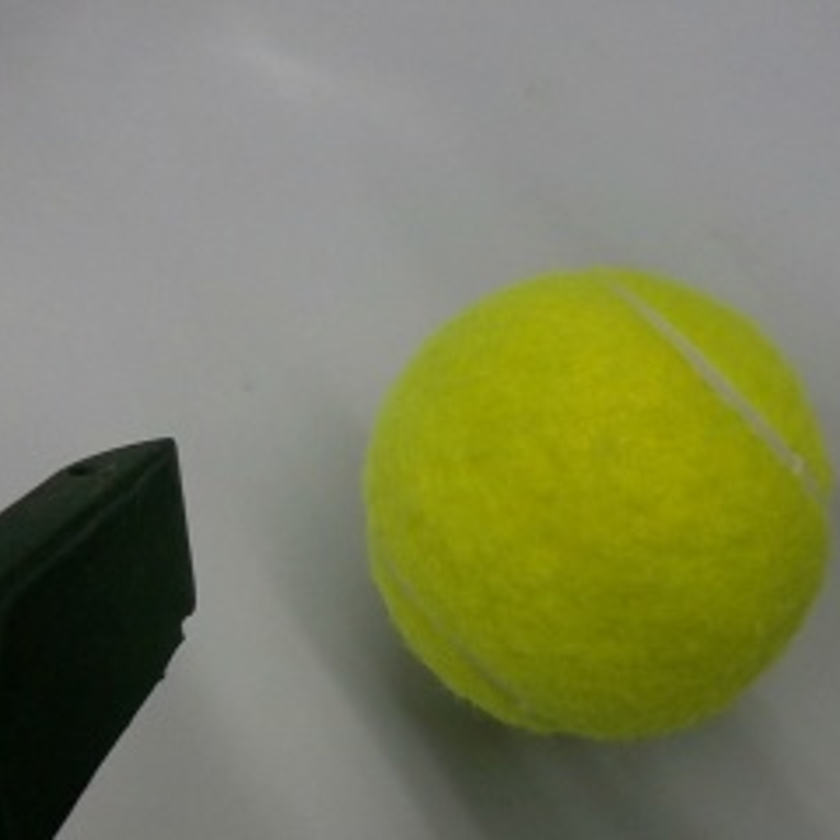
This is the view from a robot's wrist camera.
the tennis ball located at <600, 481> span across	0.06 metres
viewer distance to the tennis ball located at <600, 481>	0.08 metres
